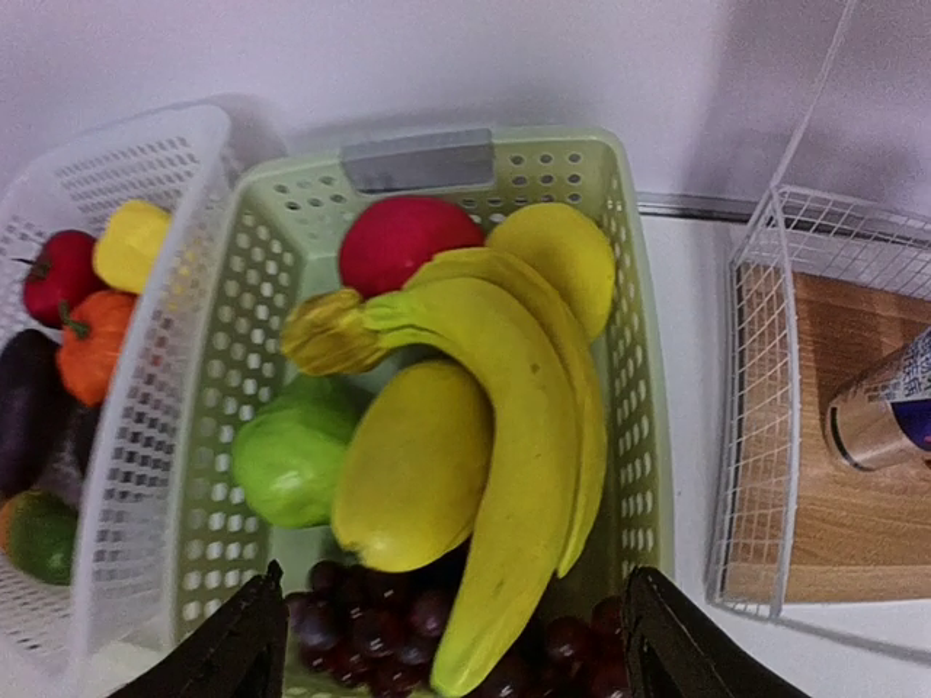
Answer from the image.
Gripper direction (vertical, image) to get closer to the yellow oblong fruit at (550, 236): up.
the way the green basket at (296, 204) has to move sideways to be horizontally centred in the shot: right.
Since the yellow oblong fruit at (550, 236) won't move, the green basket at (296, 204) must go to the right in the image to meet it.
